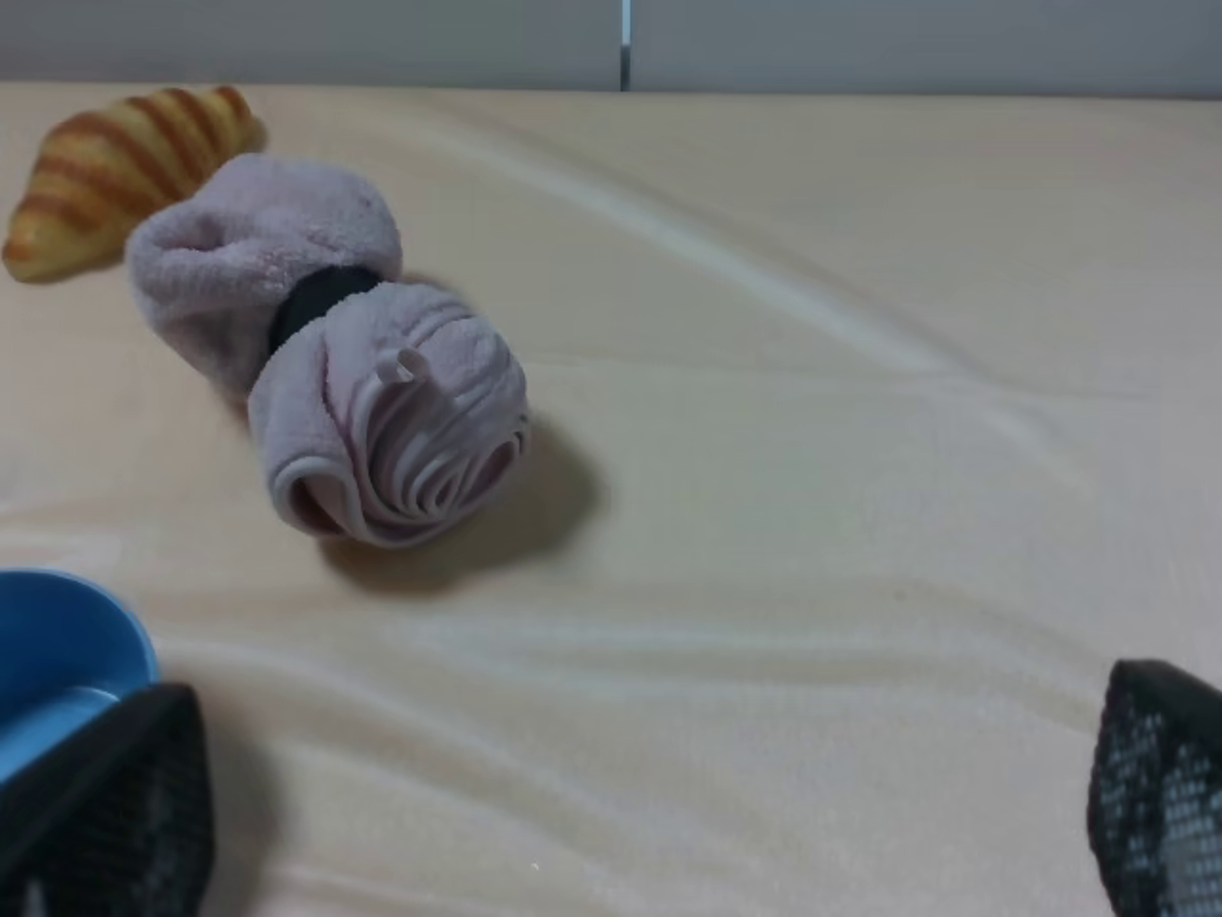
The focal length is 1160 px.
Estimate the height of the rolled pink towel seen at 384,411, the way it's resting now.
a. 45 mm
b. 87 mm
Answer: b
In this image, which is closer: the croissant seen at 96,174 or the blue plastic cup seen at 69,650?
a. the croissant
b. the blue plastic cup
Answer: b
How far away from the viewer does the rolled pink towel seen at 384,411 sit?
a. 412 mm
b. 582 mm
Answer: a
